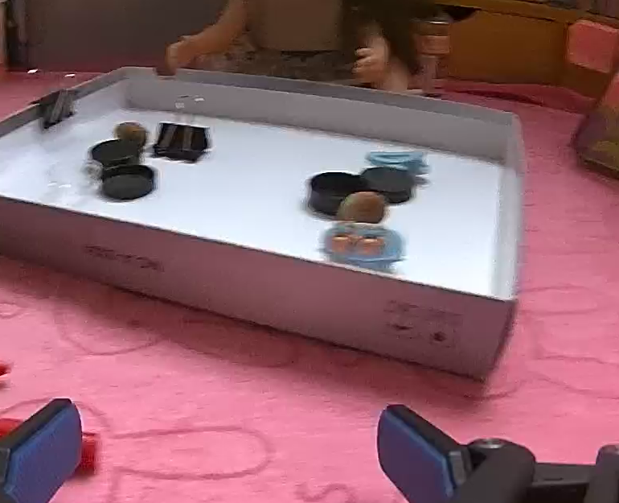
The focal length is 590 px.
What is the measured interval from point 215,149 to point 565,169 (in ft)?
0.795

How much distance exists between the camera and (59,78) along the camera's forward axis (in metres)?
0.548

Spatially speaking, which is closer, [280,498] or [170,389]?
[280,498]

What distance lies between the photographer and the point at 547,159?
408 mm

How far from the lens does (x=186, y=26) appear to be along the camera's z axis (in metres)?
0.560

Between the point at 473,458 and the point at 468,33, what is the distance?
0.514 meters

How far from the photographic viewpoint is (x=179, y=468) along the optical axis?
172mm

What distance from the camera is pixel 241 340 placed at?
226 mm

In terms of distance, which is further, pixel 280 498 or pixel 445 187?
pixel 445 187

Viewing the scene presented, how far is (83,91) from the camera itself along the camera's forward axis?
0.404 m

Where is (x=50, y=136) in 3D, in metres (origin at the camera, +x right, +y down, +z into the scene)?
(-0.175, -0.080, 0.378)

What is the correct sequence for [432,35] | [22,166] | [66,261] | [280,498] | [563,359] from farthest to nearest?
[432,35] → [22,166] → [66,261] → [563,359] → [280,498]

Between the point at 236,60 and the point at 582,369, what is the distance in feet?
1.322

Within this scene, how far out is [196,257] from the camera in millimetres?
224

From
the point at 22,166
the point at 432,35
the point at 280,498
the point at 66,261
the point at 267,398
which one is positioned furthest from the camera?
the point at 432,35

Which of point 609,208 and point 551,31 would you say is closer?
point 609,208

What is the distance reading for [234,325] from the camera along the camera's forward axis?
233 millimetres

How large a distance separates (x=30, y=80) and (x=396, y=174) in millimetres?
412

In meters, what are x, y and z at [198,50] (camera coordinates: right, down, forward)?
(-0.089, -0.169, 0.476)

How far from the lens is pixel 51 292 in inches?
9.52

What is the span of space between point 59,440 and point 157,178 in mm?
248

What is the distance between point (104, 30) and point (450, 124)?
0.383m

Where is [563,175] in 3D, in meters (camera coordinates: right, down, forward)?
(0.175, -0.052, 0.384)
